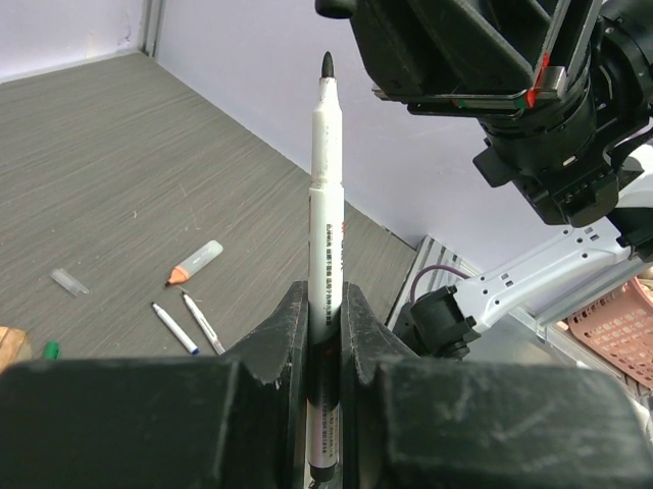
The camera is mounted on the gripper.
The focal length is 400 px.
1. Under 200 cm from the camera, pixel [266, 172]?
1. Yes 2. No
1.
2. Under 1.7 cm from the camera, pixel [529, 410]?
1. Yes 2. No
2.
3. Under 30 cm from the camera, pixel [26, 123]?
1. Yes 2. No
2.
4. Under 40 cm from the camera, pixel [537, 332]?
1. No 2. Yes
1.
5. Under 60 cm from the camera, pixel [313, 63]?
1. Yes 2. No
2.
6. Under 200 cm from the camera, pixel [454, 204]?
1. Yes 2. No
1.
